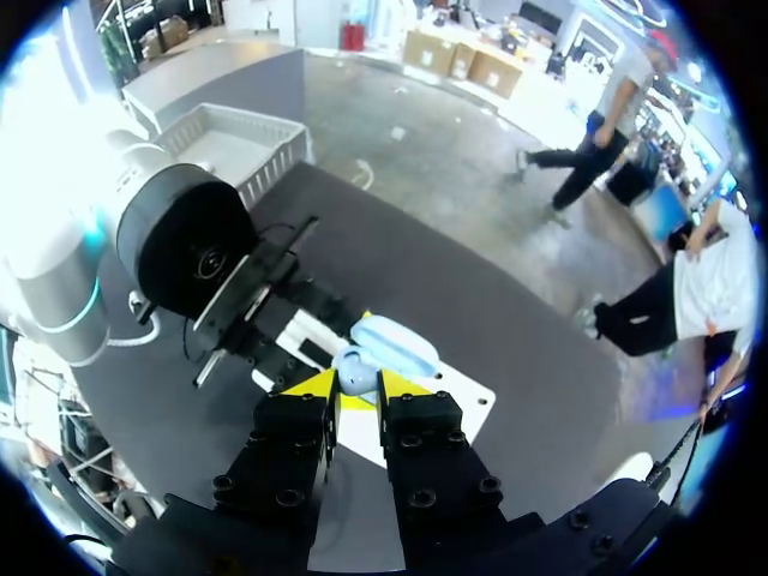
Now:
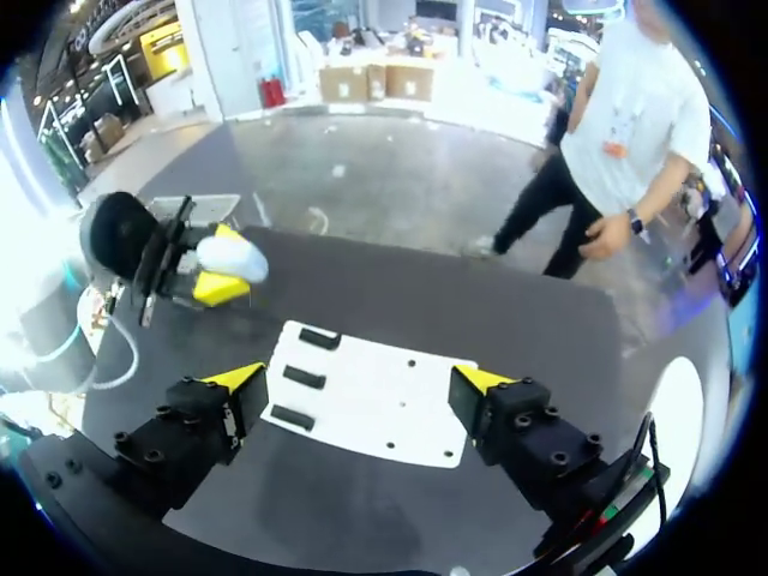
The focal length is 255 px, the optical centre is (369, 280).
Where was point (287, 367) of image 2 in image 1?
[306, 339]
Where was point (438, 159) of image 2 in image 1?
[499, 157]
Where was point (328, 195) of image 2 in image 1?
[380, 153]
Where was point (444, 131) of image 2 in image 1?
[512, 133]
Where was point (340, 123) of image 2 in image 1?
[412, 87]
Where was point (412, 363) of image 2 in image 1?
[439, 376]
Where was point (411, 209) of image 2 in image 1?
[457, 196]
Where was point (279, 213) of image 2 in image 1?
[325, 153]
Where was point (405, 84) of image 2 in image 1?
[489, 74]
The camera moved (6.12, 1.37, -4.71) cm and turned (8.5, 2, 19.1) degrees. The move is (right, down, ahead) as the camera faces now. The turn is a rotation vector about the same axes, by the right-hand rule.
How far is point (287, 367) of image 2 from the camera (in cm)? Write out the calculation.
Same point in image 1: (306, 339)
Lens distortion: too large to triangulate
Depth ≈ 31.9 cm
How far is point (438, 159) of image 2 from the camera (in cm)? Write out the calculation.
Same point in image 1: (499, 157)
Lens distortion: too large to triangulate
Depth ≈ 181.0 cm
